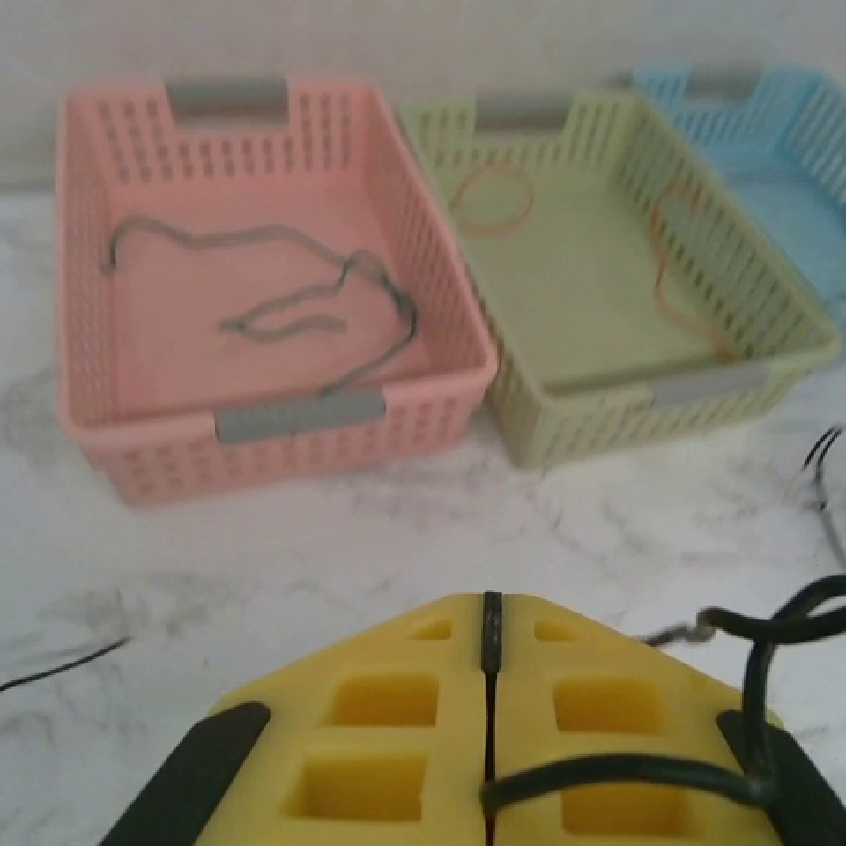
Question: Would a gripper entering from the right border of the photo reach the green basket at pixel x=601, y=374 sooner than one entering from the left border?
Answer: yes

Question: If the camera were level and pointing due south, would the pink basket at pixel x=194, y=148 be toward the east or west?
Answer: east

